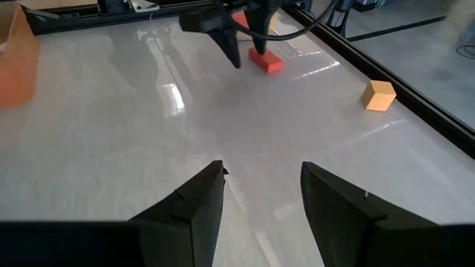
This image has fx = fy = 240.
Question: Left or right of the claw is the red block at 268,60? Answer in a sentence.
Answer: To bring the tool in line with the red block at 268,60, nudge it right.

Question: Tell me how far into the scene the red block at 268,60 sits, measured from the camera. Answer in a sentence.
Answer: The z-distance from the camera to the red block at 268,60 is 0.405 m.

